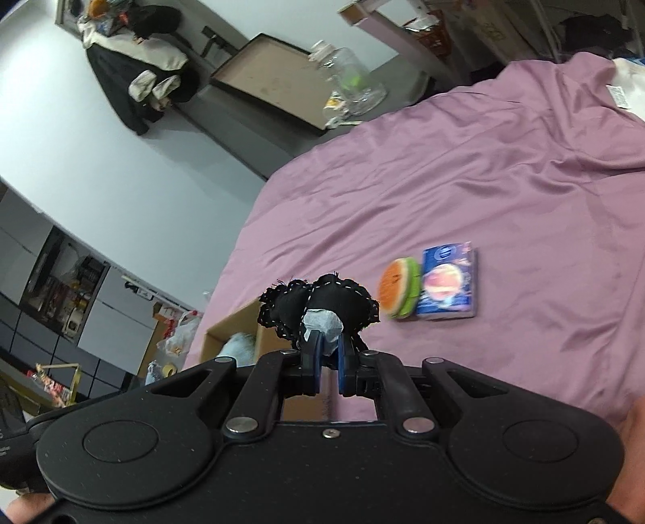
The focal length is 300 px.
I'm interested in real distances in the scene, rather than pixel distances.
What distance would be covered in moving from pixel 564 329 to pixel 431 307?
0.395ft

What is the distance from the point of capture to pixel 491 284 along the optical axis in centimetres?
24.5

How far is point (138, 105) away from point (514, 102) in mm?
1553

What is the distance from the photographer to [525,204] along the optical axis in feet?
0.825

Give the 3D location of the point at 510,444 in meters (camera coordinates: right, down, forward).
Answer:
(0.036, 0.036, 0.044)

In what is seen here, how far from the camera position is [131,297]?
2.204 meters

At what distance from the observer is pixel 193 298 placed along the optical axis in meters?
1.514

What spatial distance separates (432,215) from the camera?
32.7 centimetres

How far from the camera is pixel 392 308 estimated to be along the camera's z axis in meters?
0.274

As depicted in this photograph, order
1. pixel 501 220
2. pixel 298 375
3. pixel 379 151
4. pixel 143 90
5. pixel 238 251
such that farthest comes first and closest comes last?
pixel 143 90, pixel 238 251, pixel 379 151, pixel 501 220, pixel 298 375

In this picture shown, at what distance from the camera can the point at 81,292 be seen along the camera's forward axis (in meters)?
2.067

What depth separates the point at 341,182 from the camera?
52.3cm

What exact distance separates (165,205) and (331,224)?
132.0 cm

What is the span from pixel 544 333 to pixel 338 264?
27.6 cm

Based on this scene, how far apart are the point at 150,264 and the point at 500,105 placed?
62.19 inches

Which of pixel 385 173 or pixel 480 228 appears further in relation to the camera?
pixel 385 173

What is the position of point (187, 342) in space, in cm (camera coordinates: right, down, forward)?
(-78.0, 41.2, 146.1)

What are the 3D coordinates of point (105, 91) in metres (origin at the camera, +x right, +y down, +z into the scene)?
(-1.170, -0.902, 1.021)

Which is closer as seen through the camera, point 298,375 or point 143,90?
point 298,375

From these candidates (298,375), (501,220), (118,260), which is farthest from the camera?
(118,260)

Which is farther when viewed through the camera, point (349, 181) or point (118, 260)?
point (118, 260)

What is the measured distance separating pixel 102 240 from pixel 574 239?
1.675 m

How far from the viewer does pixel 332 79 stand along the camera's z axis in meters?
0.661
